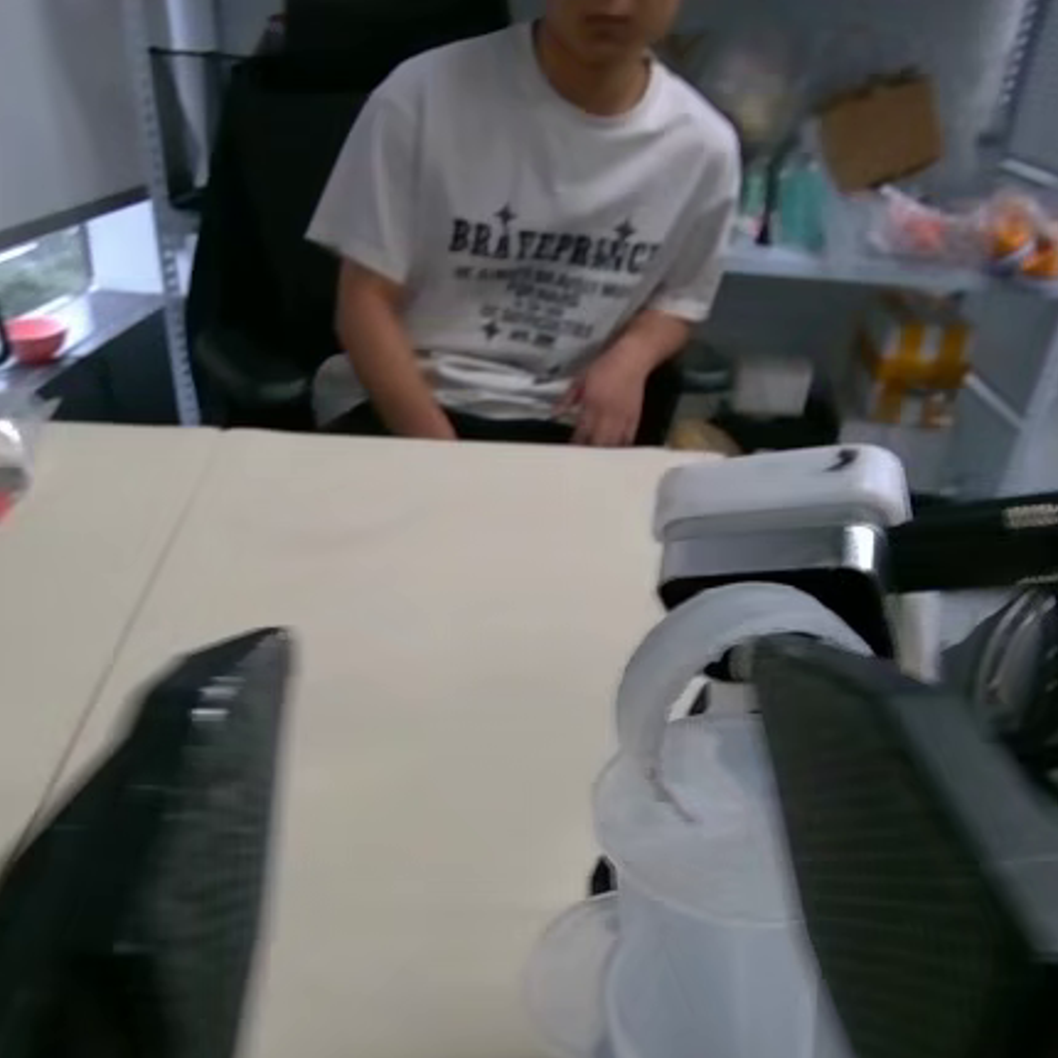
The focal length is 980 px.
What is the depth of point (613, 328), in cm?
119.7
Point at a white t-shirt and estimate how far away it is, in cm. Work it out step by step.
Pixel: (540, 230)
Edges: (403, 312), (685, 85)
Span in the image = sqrt((685 - 403)^2 + (312 - 85)^2) = 362 px
Real span ≈ 42.0 cm
Distance = focal length * real span / span in the image = 980 * 42.0 / 362 = 113.7 cm
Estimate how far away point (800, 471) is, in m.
0.18
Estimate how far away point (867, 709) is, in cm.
8.0
